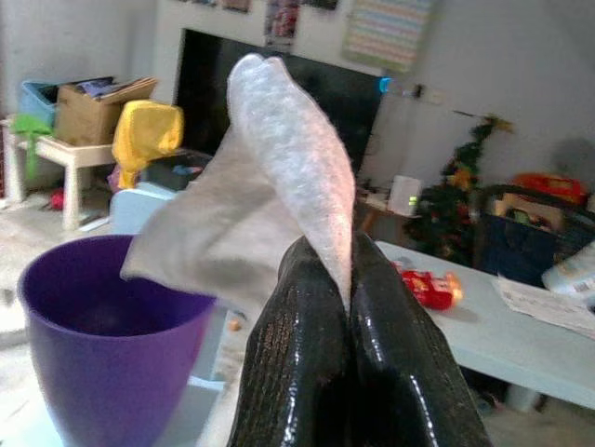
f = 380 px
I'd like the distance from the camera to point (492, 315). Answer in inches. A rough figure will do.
Roughly 39 inches.
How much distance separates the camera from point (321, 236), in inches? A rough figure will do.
Roughly 3 inches.
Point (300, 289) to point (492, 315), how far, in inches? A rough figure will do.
Roughly 43 inches.
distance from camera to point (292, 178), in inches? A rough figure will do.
Roughly 3 inches.
